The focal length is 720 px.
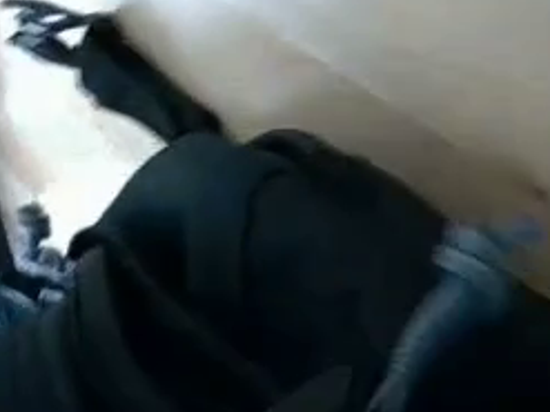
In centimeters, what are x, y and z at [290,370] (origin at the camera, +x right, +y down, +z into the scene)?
(0.3, 3.2, 13.8)

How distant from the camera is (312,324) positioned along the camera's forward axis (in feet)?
0.444

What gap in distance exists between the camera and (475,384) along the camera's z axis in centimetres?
11.3

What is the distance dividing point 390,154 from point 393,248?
45 millimetres

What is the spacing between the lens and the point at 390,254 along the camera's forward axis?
131 millimetres

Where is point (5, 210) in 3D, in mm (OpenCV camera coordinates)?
(-163, 4, 484)

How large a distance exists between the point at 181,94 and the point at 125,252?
8.4 centimetres

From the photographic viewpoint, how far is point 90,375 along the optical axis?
0.152 metres

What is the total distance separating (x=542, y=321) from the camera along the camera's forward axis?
11.6 centimetres

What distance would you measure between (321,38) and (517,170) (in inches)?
2.36

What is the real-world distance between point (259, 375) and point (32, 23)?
0.203m

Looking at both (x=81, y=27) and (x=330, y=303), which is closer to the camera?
(x=330, y=303)

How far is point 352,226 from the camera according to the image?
0.451ft

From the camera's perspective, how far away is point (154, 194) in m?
0.170

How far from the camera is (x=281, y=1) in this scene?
182mm

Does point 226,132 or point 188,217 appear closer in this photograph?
point 188,217

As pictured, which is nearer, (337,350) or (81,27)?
(337,350)
